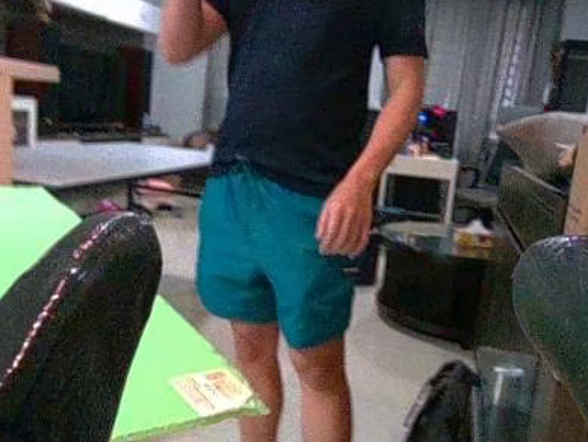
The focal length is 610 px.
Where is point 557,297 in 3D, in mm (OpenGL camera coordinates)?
(41, -12, -93)

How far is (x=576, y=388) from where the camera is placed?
0.091m

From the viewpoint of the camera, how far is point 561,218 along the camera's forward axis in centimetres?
102.5

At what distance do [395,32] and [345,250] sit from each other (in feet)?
1.319

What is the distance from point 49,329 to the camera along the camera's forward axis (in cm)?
6.8

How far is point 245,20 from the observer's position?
111.5cm

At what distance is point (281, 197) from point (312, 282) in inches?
6.30

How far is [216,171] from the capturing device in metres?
1.172

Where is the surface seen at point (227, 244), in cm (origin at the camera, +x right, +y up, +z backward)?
(-12.6, -4.4, -117.1)

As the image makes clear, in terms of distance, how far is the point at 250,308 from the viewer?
1.199 meters

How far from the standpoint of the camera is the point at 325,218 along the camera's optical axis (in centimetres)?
94.2

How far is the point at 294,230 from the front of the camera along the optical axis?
1.089 metres

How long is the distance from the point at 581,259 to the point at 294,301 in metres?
1.029

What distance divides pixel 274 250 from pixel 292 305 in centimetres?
10.4
